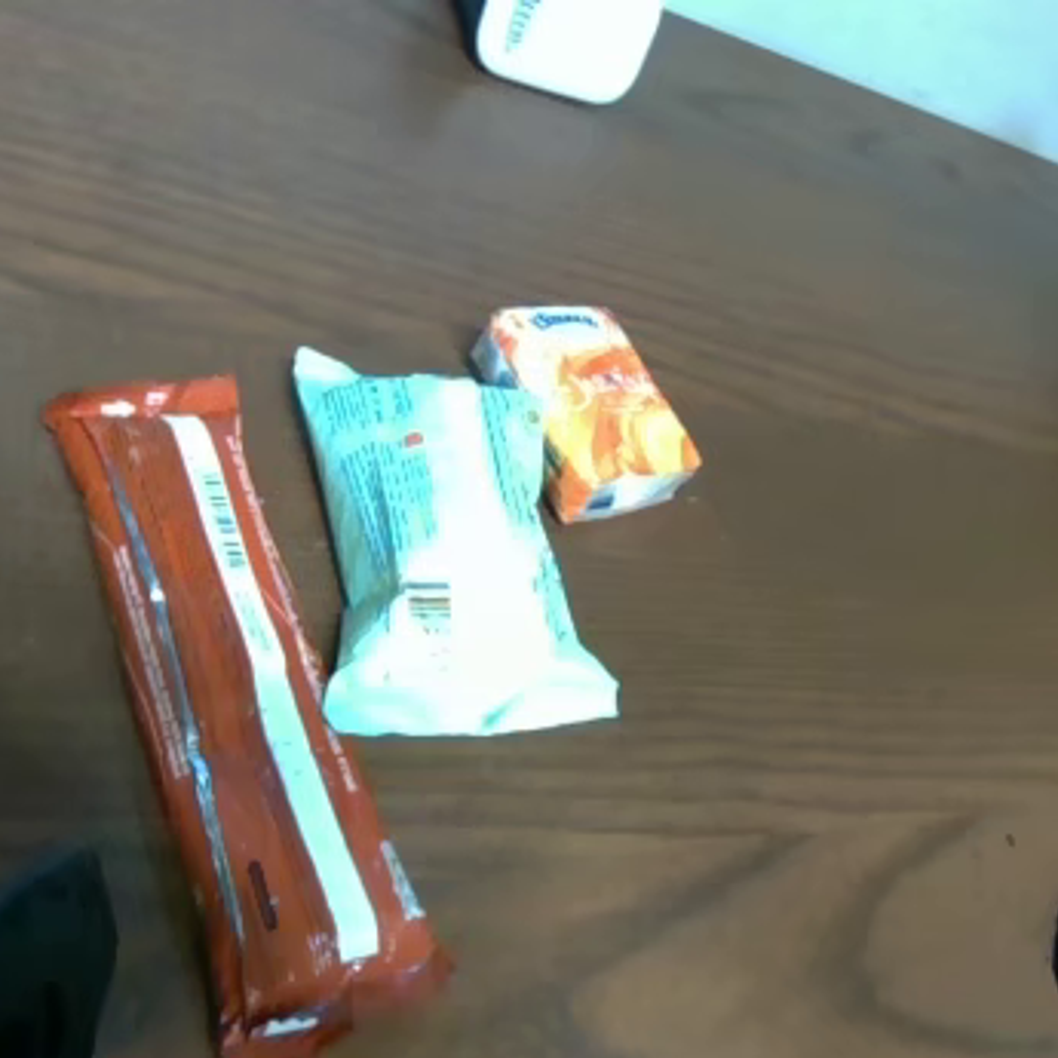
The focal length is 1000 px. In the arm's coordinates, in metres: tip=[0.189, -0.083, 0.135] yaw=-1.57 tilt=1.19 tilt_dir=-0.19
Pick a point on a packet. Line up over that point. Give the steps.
Packet: at (467, 663)
Where the gripper would land: below the image
Error right in the image ≈ 0.026 m
Error up in the image ≈ 0.103 m
Image right, in the arm's axes = (cos(yaw), sin(yaw)) = (cos(-1.57), sin(-1.57)) = (0.001, -1.000)
Image up, in the arm's axes = (-sin(yaw), cos(yaw)) = (1.000, 0.001)
Move = error right × image right + error up × image up = 0.026 × (0.001, -1.000) + 0.103 × (1.000, 0.001) = (0.103, -0.026) m
Target = tip + move = (0.189, -0.083) + (0.103, -0.026) = (0.292, -0.109) m
Length of the move = √(0.103² + (-0.026)²) = 0.106 m
Lined up already (within 0.02 m)? 0.106 ≥ 0.02, so no
